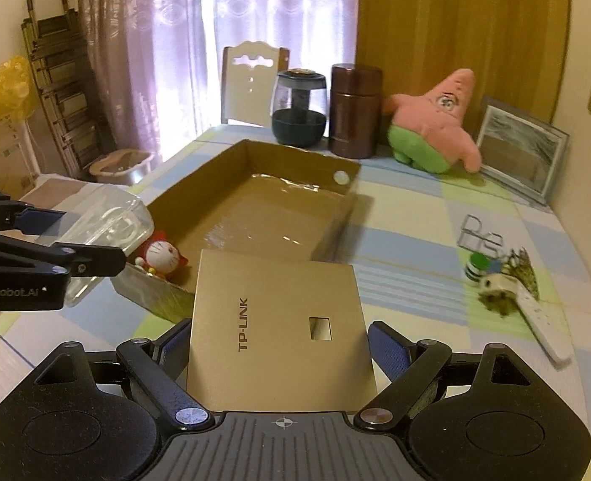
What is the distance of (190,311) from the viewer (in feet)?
0.89

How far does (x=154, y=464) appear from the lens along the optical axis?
4.0 cm

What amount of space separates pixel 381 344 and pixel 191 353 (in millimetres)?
76

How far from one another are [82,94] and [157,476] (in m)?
2.44

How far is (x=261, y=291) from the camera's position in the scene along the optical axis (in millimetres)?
139

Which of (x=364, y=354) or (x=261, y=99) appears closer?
(x=364, y=354)

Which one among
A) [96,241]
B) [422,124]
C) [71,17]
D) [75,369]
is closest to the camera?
[75,369]

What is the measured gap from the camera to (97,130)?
73.95 inches

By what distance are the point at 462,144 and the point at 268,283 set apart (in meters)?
0.57

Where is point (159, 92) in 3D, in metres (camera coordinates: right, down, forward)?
(-0.810, -0.896, 1.620)

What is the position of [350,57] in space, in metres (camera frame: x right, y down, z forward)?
(0.270, -0.875, 1.310)

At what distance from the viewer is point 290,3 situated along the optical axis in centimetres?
121.1

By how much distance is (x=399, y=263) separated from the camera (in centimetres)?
39.3

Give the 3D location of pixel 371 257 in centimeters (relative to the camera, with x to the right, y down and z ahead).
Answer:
(9.8, 2.1, 40.1)

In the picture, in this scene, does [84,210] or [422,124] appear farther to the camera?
[422,124]

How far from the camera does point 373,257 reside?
15.80 inches

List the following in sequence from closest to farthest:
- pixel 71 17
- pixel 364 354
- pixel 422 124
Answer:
pixel 364 354 → pixel 422 124 → pixel 71 17

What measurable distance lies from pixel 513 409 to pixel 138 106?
2.15 m

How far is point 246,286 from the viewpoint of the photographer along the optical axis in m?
0.14

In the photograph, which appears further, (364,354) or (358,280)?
(358,280)

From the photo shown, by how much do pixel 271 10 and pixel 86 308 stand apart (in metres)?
1.52

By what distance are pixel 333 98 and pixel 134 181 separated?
1546 mm

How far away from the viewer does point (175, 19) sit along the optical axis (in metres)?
1.33
